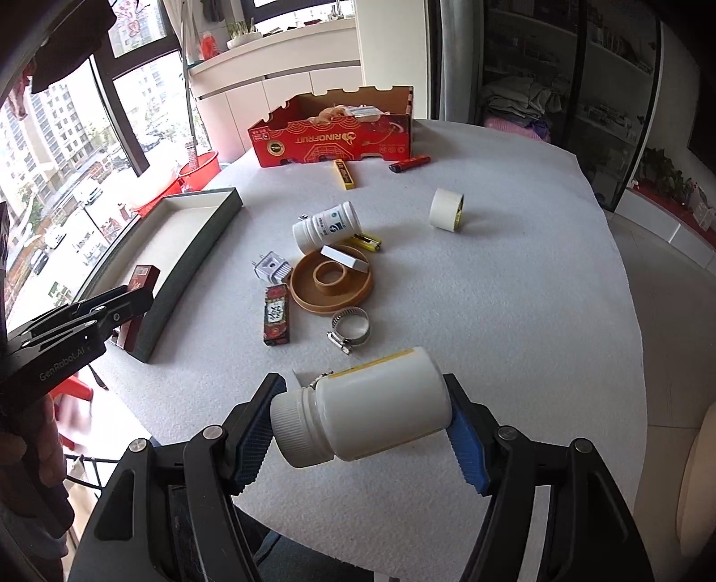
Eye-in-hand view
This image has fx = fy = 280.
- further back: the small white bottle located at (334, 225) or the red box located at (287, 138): the red box
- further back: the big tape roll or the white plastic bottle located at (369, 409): the big tape roll
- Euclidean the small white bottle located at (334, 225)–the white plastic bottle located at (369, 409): 22.9 centimetres
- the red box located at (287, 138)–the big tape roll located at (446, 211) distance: 32.2 centimetres
